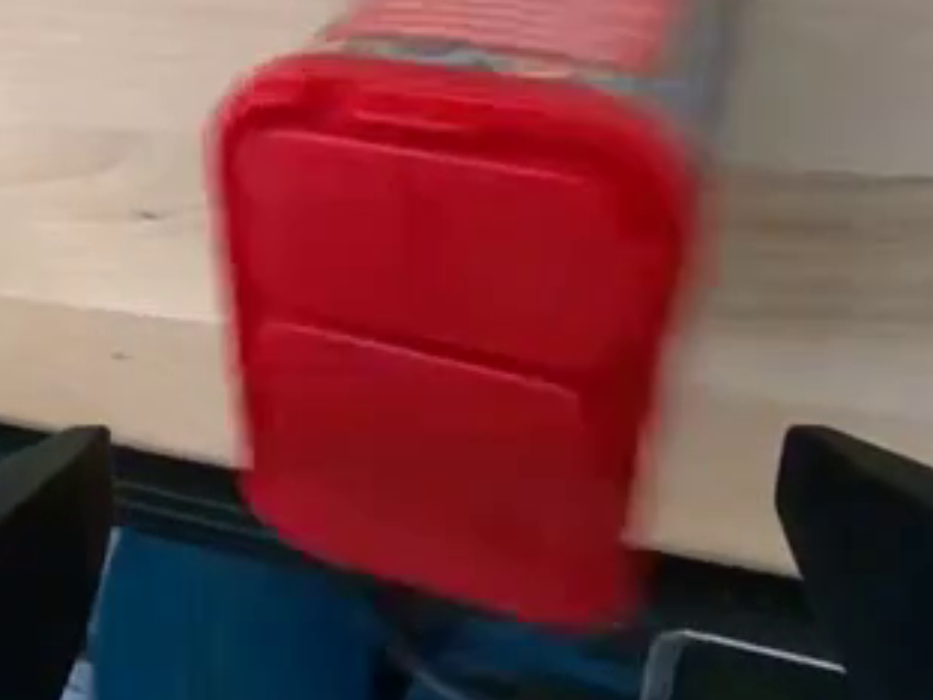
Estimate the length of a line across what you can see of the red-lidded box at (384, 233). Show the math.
True size ≈ 4.7 cm
Opposite edges: (219, 210), (687, 277)
Size in the image = √((687 - 219)² + (277 - 210)²) = 473 px
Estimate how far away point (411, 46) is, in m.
0.097
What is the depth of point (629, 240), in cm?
8.4
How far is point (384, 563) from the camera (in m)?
0.119
